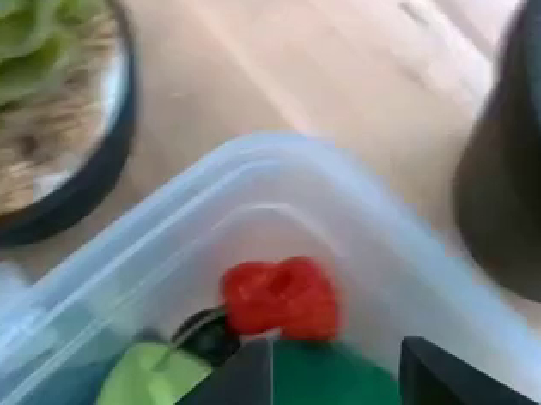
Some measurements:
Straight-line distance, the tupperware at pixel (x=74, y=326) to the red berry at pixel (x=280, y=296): 6 centimeters.
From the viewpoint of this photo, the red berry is 16 centimeters away.
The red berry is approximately 2 centimeters in width.
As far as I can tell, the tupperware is 13 centimeters from the camera.
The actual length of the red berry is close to 3 centimeters.
